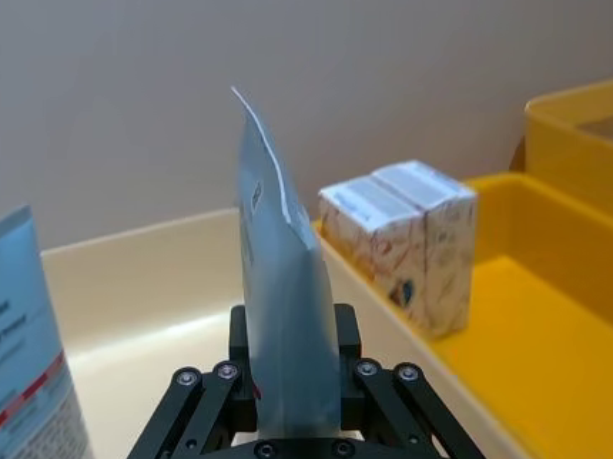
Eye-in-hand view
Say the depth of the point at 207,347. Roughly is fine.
It's roughly 38 cm from the lens.

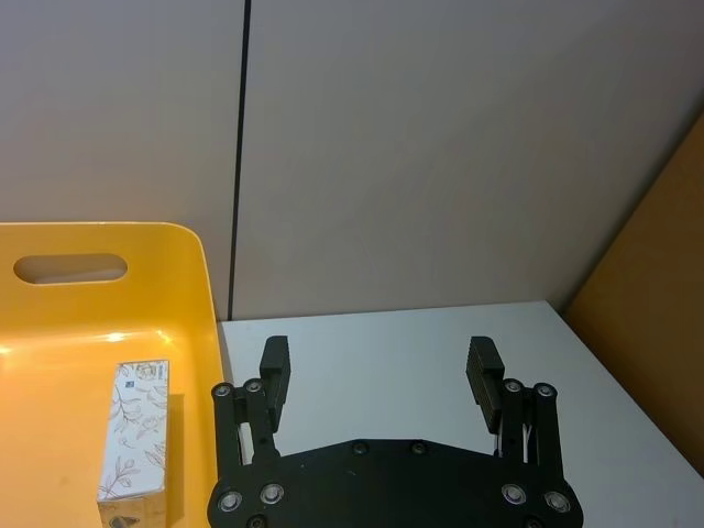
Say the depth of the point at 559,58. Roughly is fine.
It's roughly 36 cm from the lens.

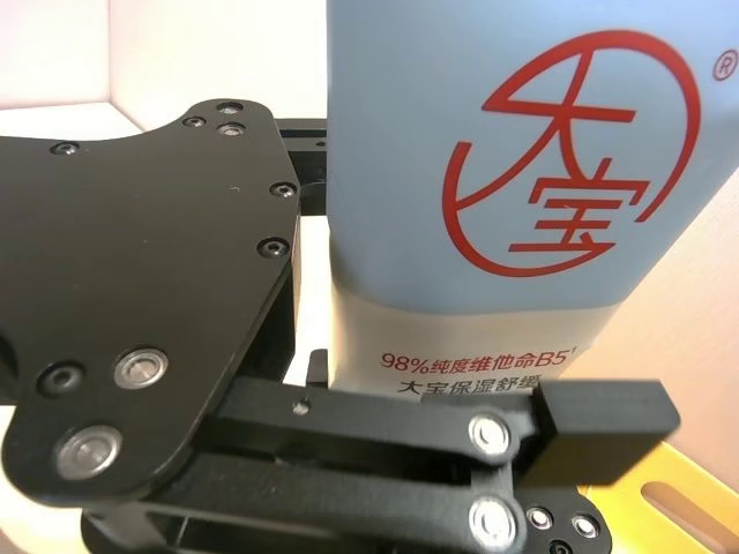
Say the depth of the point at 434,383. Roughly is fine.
It's roughly 14 cm from the lens.

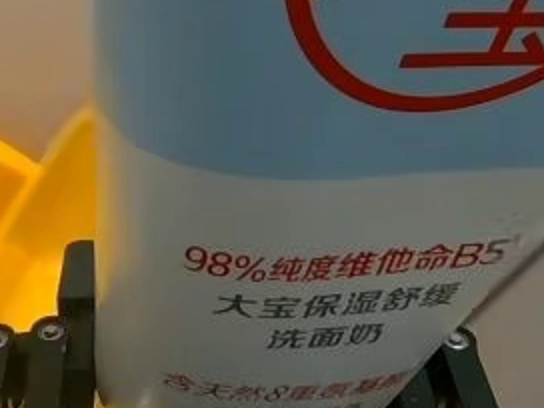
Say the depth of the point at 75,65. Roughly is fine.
It's roughly 38 cm from the lens.

